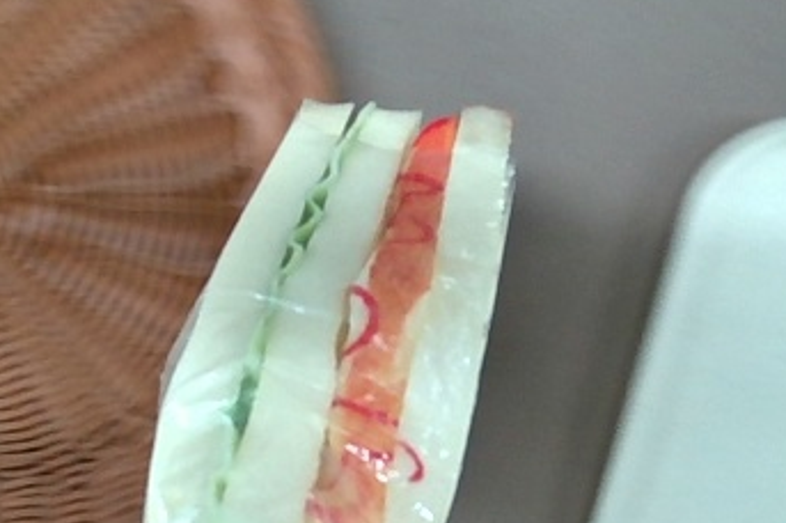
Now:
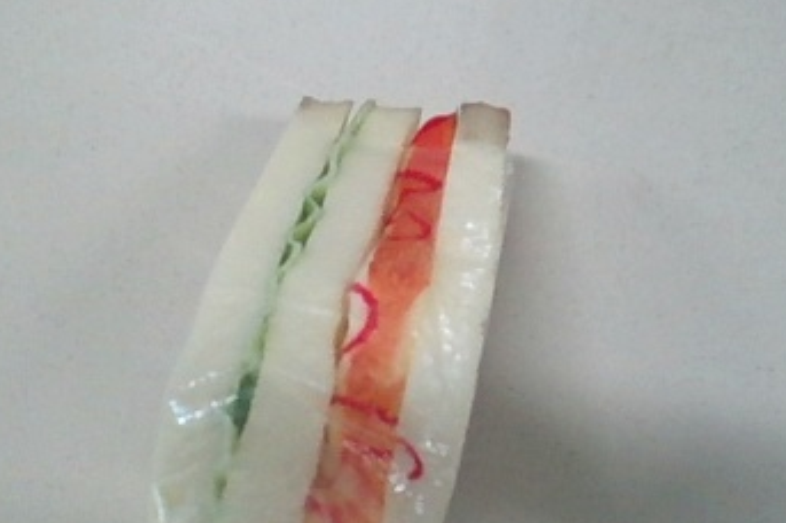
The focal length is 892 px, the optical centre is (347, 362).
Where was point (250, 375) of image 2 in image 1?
moved
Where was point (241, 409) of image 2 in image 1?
moved
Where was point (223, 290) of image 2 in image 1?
moved
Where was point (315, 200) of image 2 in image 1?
moved
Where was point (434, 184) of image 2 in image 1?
moved
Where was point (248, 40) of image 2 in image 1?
out of view
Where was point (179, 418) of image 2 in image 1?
moved
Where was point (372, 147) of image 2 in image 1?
moved
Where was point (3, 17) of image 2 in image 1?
out of view
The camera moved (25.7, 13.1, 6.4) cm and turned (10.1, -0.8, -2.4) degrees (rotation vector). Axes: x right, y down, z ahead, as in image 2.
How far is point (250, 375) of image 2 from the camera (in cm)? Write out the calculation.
In image 1: it moved, so can't triangulate
Estimated depth ~ 14.4 cm
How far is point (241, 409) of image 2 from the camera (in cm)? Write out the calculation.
In image 1: it moved, so can't triangulate
Estimated depth ~ 14.0 cm
